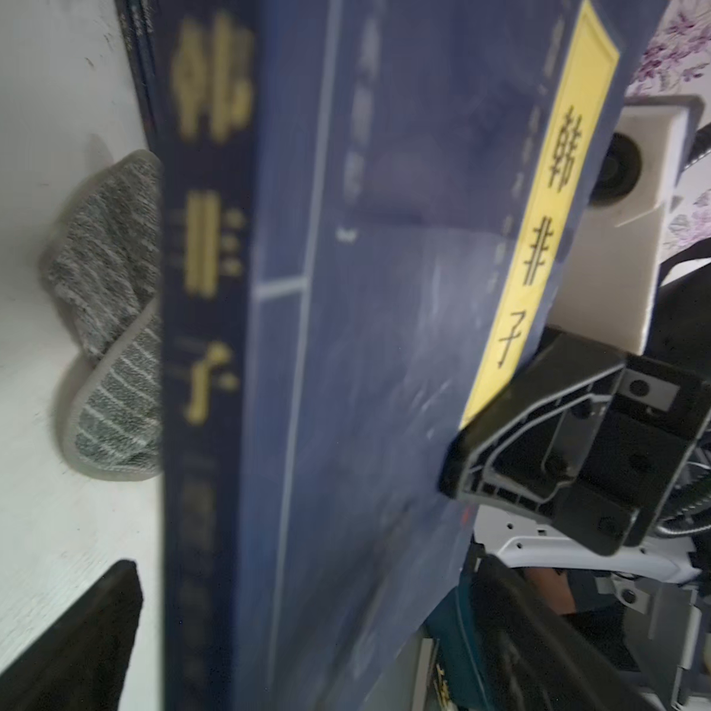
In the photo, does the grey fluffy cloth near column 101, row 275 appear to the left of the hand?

yes

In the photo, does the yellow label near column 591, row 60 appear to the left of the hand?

no

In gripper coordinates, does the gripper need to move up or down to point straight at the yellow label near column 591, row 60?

up

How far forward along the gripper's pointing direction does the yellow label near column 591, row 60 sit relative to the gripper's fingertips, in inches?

1.4

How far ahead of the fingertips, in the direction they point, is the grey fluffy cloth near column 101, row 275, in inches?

7.9

